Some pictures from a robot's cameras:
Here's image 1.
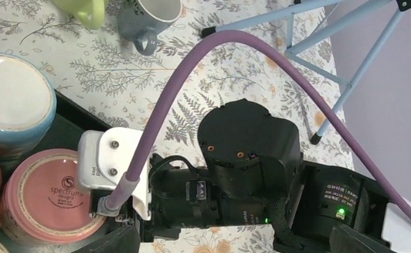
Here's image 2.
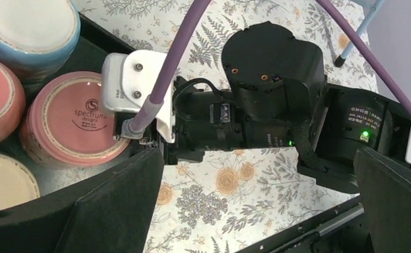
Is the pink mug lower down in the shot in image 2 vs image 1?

no

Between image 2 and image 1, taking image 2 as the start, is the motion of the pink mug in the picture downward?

yes

